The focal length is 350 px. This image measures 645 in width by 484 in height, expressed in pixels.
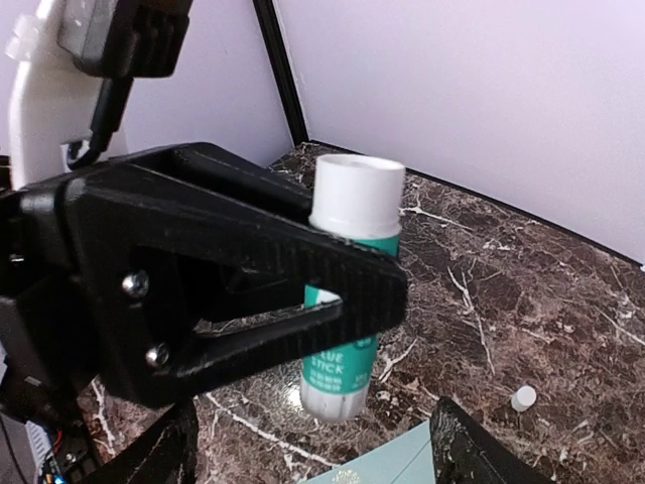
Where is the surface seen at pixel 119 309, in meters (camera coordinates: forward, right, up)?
(0.071, -0.045, -0.015)

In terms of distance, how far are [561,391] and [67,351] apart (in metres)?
0.446

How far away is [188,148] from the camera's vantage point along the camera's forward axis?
0.349 feet

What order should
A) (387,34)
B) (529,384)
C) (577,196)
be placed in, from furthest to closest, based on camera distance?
(387,34), (577,196), (529,384)

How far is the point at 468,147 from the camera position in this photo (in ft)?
1.770

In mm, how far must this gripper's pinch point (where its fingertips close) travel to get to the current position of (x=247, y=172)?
77

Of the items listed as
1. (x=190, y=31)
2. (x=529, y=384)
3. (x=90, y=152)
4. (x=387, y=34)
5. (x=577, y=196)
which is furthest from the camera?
(x=190, y=31)

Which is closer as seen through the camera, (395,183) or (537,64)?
(395,183)

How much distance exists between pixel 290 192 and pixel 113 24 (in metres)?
0.069

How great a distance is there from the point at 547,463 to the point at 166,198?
415mm

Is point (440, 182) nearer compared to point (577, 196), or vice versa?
point (577, 196)

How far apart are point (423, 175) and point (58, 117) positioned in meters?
0.630

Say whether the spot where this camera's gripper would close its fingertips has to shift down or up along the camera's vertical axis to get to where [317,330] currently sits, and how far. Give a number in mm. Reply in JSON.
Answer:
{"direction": "up", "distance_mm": 31}

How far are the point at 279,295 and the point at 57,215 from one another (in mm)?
70

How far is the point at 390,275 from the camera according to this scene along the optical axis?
7.5 centimetres

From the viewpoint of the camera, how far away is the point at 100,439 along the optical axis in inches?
14.62

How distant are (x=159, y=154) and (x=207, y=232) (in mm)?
49

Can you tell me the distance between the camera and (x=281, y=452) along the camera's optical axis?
33.8 cm

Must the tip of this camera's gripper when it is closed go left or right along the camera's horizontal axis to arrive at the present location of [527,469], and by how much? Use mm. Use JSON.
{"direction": "right", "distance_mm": 45}

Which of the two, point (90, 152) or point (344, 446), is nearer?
point (90, 152)

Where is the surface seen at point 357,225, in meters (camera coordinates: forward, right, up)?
(0.077, 0.010, 0.004)

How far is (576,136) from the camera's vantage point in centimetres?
38.1

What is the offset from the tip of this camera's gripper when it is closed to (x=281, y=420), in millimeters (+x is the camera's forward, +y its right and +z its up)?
(271, -37, -155)

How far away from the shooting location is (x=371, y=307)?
3.09 inches

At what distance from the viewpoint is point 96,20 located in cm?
6.2

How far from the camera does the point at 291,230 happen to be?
7.5cm

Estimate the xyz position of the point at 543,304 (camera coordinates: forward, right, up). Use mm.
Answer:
(387, 308, -82)
